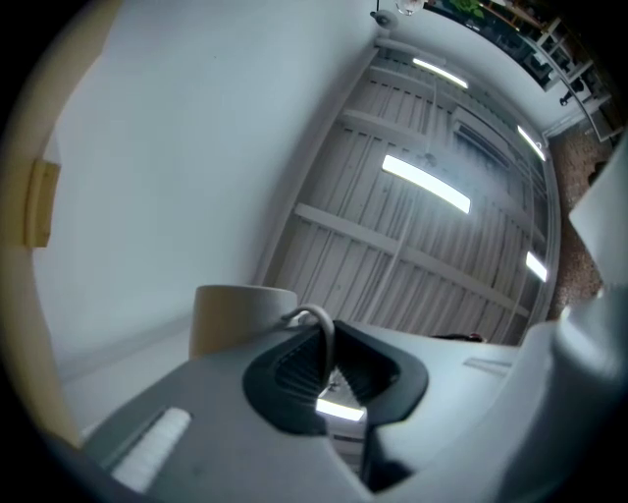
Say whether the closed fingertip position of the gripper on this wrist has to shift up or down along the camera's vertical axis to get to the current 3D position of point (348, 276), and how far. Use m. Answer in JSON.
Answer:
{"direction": "down", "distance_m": 0.288}

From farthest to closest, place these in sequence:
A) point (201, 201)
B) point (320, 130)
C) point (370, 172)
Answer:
point (370, 172), point (320, 130), point (201, 201)

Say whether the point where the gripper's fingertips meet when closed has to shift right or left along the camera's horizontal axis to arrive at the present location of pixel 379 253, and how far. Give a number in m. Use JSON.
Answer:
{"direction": "right", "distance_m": 0.705}

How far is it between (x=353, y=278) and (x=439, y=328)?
4.798 feet

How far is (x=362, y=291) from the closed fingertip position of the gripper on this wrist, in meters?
1.753

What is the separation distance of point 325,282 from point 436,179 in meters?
1.695

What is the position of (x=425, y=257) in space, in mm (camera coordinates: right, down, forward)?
(1192, 108, 1467)

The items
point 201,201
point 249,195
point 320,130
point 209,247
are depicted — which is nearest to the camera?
point 201,201

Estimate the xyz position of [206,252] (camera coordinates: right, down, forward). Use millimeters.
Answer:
(-737, 29, 811)

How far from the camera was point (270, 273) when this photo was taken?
5.322ft

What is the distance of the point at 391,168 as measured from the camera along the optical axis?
1.244 m

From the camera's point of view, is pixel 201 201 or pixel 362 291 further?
pixel 362 291

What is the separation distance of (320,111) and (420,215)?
1.753m

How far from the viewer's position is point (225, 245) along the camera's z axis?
3.164ft

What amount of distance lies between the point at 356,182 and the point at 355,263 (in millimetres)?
1049

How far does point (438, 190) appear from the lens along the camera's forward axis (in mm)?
1192

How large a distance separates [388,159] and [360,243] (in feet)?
3.185

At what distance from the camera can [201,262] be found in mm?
791

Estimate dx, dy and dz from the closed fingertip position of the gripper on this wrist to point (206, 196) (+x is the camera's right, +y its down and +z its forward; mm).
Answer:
(-646, -342, 567)

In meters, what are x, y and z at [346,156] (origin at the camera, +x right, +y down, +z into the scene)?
(0.360, -1.260, 1.810)

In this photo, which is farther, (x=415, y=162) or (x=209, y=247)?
(x=415, y=162)

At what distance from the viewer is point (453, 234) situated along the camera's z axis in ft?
5.250

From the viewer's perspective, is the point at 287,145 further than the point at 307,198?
No

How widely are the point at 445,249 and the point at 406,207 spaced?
780 mm

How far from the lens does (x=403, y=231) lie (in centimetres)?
135.8

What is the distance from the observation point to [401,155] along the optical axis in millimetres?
1731

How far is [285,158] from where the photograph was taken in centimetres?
120.2
